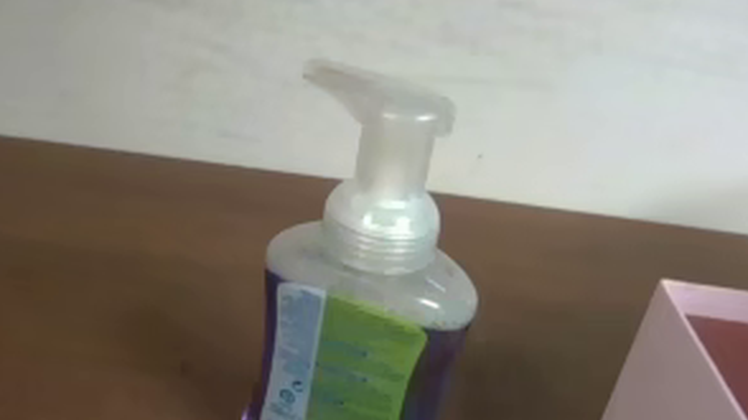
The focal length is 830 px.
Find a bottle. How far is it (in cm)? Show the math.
Pixel: (367, 294)
Edge pixels: (267, 265), (473, 310)
Apparent span = sqrt((473 - 267)^2 + (310 - 265)^2) = 211 px
Physical span: about 7.6 cm
Depth = focal length * physical span / apparent span = 830 * 7.6 / 211 = 29.9 cm
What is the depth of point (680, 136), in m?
0.61
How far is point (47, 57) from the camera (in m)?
0.59
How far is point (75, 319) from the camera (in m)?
0.43
